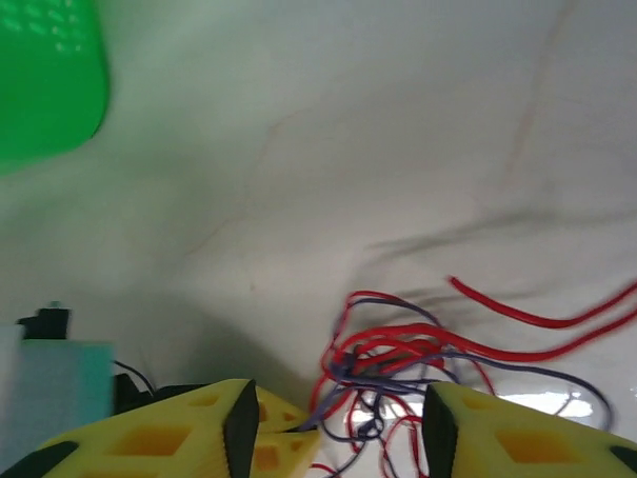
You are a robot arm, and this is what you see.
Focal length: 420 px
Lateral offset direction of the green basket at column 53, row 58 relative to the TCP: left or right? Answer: left
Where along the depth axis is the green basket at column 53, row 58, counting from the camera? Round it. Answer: about 18 cm
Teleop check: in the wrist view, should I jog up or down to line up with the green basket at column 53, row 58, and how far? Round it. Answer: 7 cm up
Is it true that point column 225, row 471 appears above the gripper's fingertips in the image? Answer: no
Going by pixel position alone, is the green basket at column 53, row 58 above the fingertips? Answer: yes
